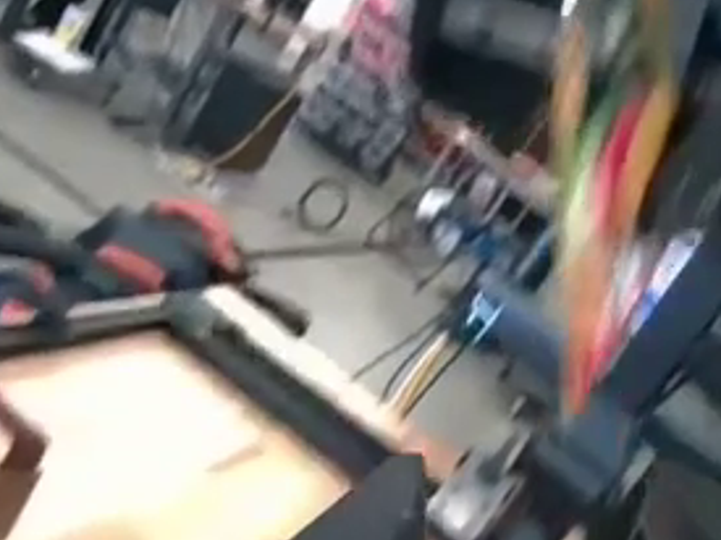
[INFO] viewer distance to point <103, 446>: 571 millimeters
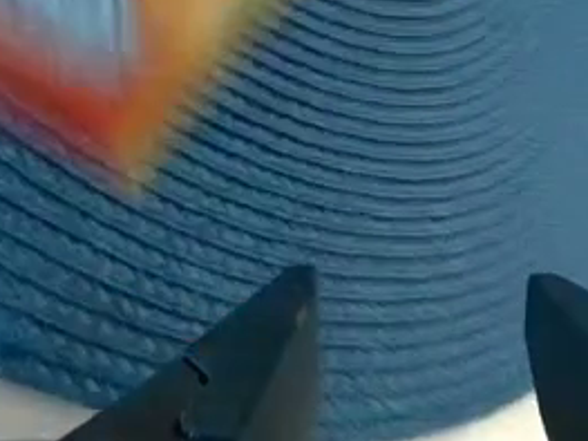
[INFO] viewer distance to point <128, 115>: 141 millimeters
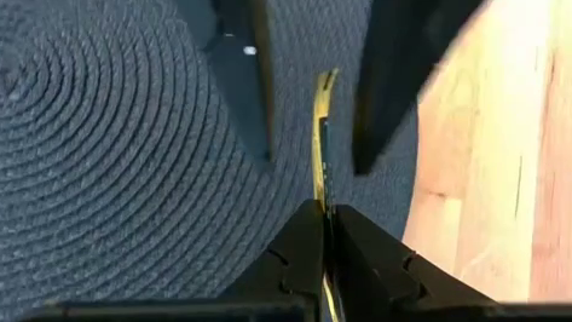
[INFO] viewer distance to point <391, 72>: 78 millimeters
